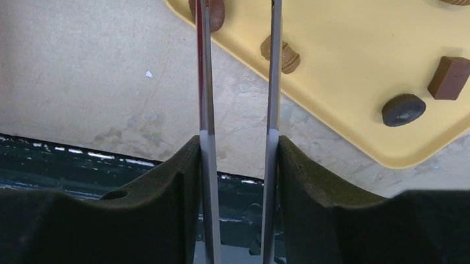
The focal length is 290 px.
1. Is the yellow tray at (353, 48) to the gripper's left or to its right?
Right
2. Quick check: fingertips to the brown square block at (451, 77), along the approach axis, how far?
Approximately 8.7 cm
3. What lateral offset separates the brown square block at (451, 77) from the gripper's fingertips?
17.5 cm to the right
4. Is the gripper going to be short of the yellow tray at (353, 48) even after moving 4.6 cm in the direction it points?
Yes
